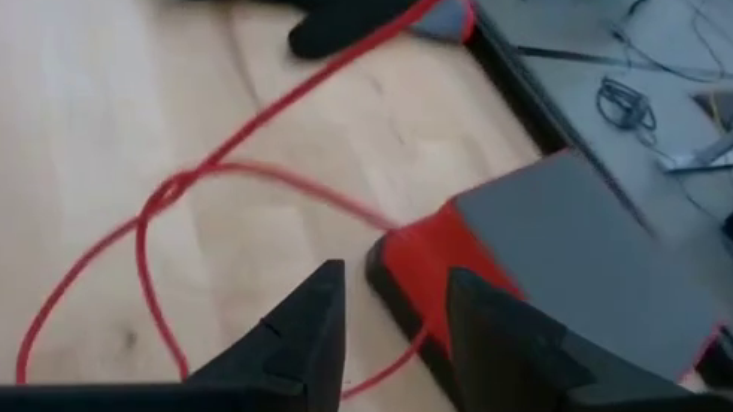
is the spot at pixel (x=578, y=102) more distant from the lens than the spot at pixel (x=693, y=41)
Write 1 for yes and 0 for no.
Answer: 0
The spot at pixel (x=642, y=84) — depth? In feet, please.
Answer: It's roughly 8.5 feet from the lens.
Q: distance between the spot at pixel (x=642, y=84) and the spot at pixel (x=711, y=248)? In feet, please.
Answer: Looks like 3.6 feet.
